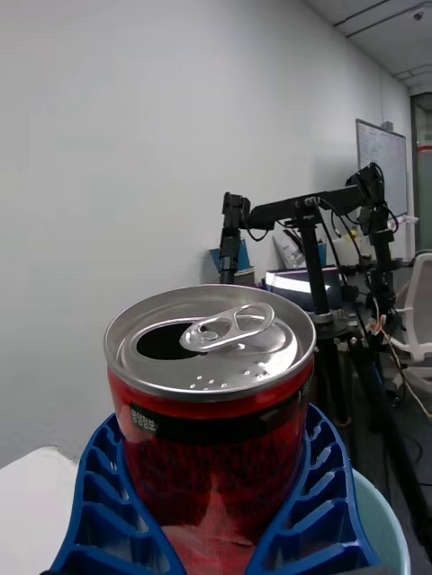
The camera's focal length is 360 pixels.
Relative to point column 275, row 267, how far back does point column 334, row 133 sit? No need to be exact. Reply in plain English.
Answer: Roughly 69 centimetres.
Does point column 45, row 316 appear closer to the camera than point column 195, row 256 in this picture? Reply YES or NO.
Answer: YES
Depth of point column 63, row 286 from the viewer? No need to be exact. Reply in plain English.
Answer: The camera is 129 centimetres from point column 63, row 286.
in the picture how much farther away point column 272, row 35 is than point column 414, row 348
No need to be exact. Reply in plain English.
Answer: About 51 centimetres.
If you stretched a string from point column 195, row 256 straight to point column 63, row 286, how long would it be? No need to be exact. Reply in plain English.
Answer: Roughly 73 centimetres.
